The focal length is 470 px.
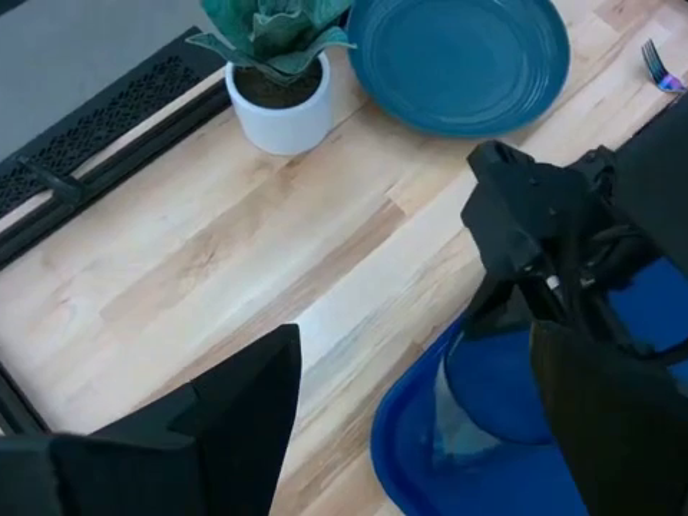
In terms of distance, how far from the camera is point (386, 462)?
0.392 meters

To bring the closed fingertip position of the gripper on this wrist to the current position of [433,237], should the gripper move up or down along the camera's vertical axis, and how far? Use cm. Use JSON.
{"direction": "up", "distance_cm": 4.1}

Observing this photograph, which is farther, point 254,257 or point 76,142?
point 76,142

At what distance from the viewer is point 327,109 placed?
1.557ft

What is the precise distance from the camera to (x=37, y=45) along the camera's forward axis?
1543mm

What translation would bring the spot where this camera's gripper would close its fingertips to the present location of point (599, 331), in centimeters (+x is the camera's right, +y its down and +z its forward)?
(10.8, 1.6, 10.9)

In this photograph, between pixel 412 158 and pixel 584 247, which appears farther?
pixel 412 158

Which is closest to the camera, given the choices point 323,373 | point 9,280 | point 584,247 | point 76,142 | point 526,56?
point 584,247

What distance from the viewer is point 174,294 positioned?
0.456m

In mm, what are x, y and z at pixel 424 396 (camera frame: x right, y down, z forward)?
(75, 127, 421)

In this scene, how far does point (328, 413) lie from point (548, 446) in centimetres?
20.2

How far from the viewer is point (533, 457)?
0.405 m

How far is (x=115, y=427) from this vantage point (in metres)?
0.062

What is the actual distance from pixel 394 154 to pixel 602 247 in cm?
31.8

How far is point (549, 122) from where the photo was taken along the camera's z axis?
514 millimetres

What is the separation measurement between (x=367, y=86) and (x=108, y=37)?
1.422 metres

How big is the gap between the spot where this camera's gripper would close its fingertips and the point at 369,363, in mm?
335

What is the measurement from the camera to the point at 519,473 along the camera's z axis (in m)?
0.401

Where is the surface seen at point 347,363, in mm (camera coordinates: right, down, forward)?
(4, 99, 435)

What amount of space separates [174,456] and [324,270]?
40.8cm

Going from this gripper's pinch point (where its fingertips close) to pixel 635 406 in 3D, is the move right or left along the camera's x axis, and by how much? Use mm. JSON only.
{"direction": "right", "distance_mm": 27}

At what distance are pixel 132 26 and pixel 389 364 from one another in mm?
1602

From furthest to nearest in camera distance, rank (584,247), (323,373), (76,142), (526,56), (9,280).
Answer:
(76,142), (526,56), (9,280), (323,373), (584,247)

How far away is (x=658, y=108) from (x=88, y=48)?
5.397ft

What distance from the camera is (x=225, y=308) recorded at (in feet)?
1.481

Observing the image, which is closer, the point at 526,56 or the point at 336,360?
the point at 336,360

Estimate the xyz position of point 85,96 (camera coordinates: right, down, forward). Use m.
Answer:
(-0.796, -0.498, 1.478)
